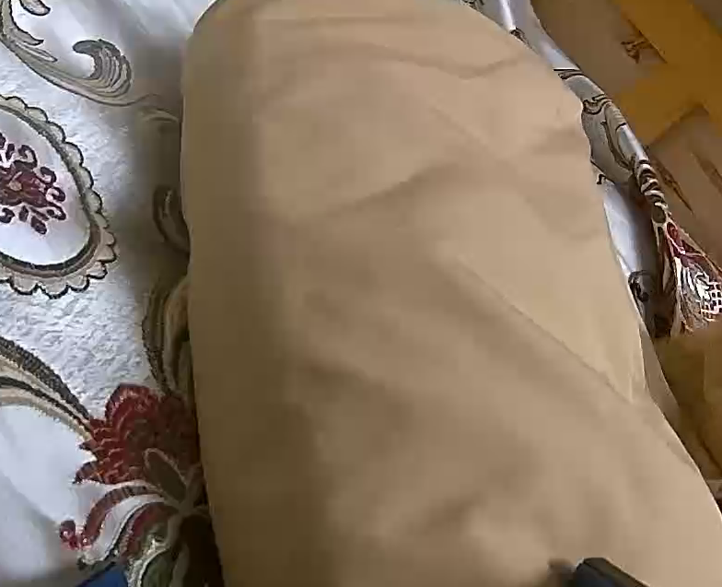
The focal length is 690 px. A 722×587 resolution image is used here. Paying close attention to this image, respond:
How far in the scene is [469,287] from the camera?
0.581 ft

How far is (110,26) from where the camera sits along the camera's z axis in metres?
0.282

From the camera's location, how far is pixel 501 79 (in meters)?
0.270

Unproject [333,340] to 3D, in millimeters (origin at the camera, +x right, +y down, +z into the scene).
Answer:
(-6, 11, 157)

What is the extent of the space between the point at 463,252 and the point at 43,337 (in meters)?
0.118

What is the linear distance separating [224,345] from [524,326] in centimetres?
7.7

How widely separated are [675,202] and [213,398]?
53.4 cm

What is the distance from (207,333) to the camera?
174mm

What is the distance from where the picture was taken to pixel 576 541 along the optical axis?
0.470 feet

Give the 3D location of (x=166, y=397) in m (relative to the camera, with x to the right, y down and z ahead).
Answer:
(-0.055, 0.028, 0.185)

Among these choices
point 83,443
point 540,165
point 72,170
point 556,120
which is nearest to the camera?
point 83,443

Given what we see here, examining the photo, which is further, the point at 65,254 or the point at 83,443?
the point at 65,254

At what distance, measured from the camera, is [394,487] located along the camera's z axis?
138 mm

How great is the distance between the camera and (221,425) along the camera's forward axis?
158 mm

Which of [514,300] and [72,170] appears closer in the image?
[514,300]

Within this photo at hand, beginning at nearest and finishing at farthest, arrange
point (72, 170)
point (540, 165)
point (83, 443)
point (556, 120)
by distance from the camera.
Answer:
point (83, 443)
point (72, 170)
point (540, 165)
point (556, 120)

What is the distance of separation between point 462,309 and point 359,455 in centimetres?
5.0

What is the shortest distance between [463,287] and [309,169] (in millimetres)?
56

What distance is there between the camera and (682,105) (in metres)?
0.537

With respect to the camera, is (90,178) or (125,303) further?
(90,178)

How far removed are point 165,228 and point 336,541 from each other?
0.445 ft

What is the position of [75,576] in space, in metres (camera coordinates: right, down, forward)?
(-0.065, 0.062, 0.135)

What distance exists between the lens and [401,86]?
0.227m
